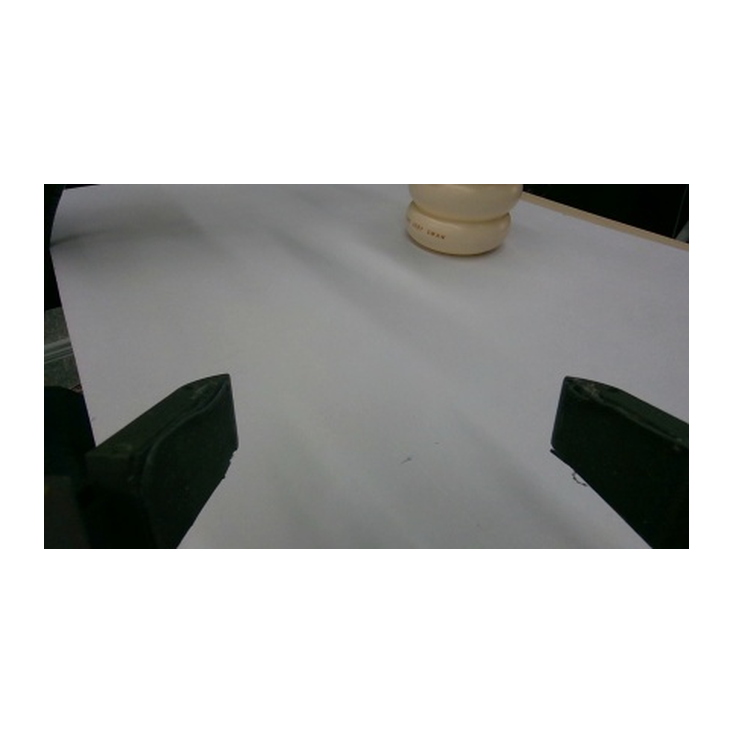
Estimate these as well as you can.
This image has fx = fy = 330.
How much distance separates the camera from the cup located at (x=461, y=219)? 28.6 centimetres
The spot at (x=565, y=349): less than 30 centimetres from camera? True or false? true
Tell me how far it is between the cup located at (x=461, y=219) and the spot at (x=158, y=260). 27.5 centimetres
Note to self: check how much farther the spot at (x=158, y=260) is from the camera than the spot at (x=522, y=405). 11.2 centimetres
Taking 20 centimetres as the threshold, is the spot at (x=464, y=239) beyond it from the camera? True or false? true
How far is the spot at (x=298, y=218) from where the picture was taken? 37.3 centimetres
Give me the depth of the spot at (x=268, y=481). 15.5 centimetres
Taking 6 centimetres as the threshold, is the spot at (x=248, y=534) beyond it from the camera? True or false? true
